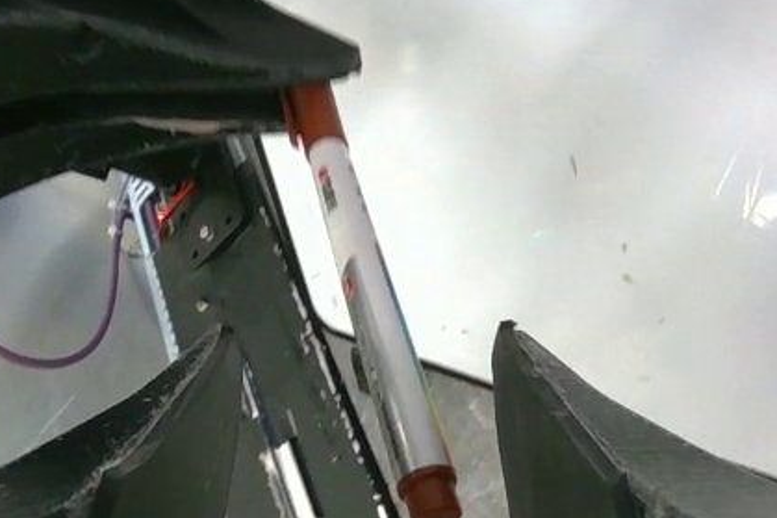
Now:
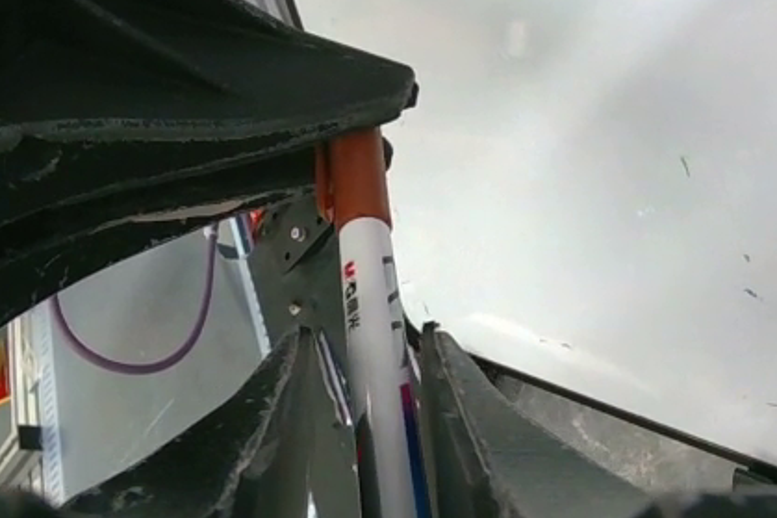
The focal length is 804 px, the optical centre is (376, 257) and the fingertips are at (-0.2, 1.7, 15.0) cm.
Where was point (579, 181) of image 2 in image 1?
[481, 180]
